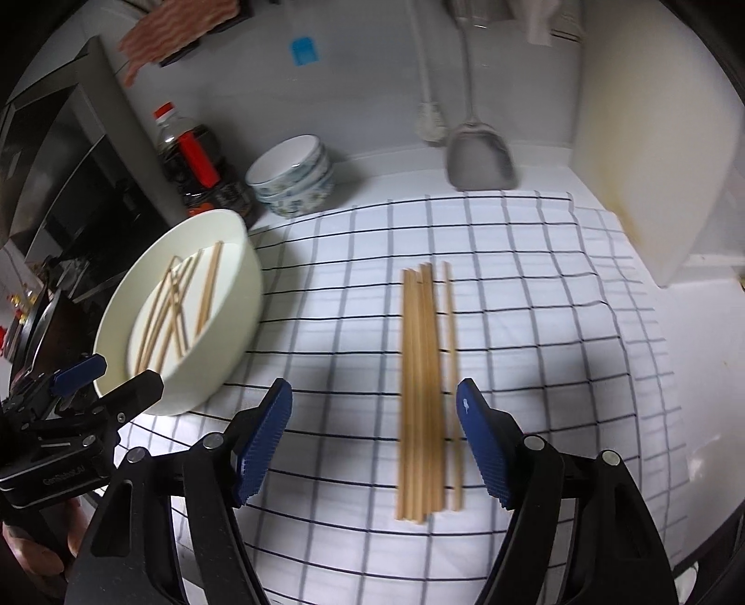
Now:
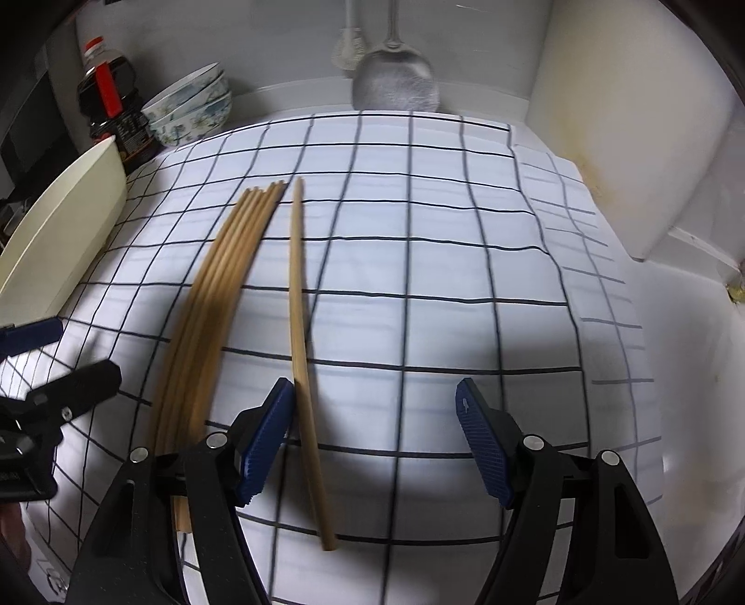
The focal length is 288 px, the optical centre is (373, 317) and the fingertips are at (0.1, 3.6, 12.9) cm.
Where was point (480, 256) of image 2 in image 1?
[570, 313]
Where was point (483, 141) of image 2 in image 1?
[554, 211]
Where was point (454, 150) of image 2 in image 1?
[538, 224]
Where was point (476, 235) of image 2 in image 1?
[565, 298]
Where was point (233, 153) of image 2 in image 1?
[368, 232]
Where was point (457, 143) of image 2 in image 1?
[539, 217]
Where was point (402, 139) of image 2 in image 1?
[501, 218]
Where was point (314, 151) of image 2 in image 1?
[440, 231]
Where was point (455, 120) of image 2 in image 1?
[534, 197]
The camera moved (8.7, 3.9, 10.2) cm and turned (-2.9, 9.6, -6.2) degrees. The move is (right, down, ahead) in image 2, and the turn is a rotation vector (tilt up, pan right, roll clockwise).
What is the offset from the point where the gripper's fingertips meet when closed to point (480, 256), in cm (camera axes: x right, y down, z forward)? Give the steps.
Match in image 1: (570, 313)
Lens distortion: too large to triangulate
Depth ≈ 15.8 cm
Right of the camera ≈ 6.2 cm
Down from the camera ≈ -3.6 cm
Offset = (right, down, depth) − fingertips = (6.2, -3.6, 15.8) − (0.1, 3.6, 12.9) = (6.1, -7.2, 2.9) cm
Would the fingertips close on that exact spot? no
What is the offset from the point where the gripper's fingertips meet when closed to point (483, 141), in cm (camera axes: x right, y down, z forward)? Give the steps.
Match in image 1: (554, 211)
Lens distortion: too large to triangulate
Depth ≈ 21.3 cm
Right of the camera ≈ 10.0 cm
Down from the camera ≈ -16.1 cm
Offset = (right, down, depth) − fingertips = (10.0, -16.1, 21.3) − (0.1, 3.6, 12.9) = (9.9, -19.7, 8.4) cm
Would the fingertips close on that exact spot? no
